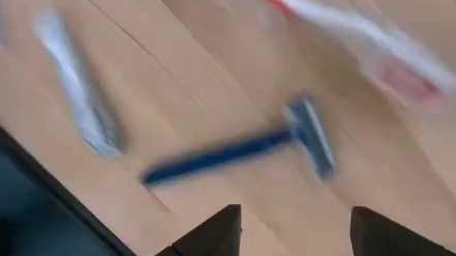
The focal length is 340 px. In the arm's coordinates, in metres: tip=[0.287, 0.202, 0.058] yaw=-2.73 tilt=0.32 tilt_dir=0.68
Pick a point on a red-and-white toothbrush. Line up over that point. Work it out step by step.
Red-and-white toothbrush: at (356, 34)
Where the gripper would land: (331, 145)
Error right in the picture ~ 0.007 m
Error up in the picture ~ 0.051 m
Picture right, in the arm's axes = (cos(yaw), sin(yaw)) = (cos(-2.73), sin(-2.73)) = (-0.916, -0.400)
Picture up, in the arm's axes = (-sin(yaw), cos(yaw)) = (0.400, -0.916)
Move = error right * picture right + error up * picture up = 0.007 * (-0.916, -0.400) + 0.051 * (0.400, -0.916) = (0.014, -0.050) m
Target = tip + move = (0.287, 0.202) + (0.014, -0.050) = (0.301, 0.152) m
Length of the move = sqrt(0.014**2 + (-0.050)**2) = 0.052 m
Lined up before moving (within 0.02 m)? 0.052 >= 0.02, so no
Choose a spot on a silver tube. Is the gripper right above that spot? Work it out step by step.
Silver tube: at (77, 87)
Where the gripper would land: (331, 145)
Error right in the picture ~ -0.143 m
Error up in the picture ~ 0.019 m
Picture right, in the arm's axes = (cos(yaw), sin(yaw)) = (cos(-2.73), sin(-2.73)) = (-0.916, -0.400)
Picture up, in the arm's axes = (-sin(yaw), cos(yaw)) = (0.400, -0.916)
Move = error right * picture right + error up * picture up = -0.143 * (-0.916, -0.400) + 0.019 * (0.400, -0.916) = (0.139, 0.040) m
Target = tip + move = (0.287, 0.202) + (0.139, 0.040) = (0.426, 0.242) m
Length of the move = sqrt(0.139**2 + 0.040**2) = 0.145 m
Lined up (within 0.02 m)? 0.145 >= 0.02, so no
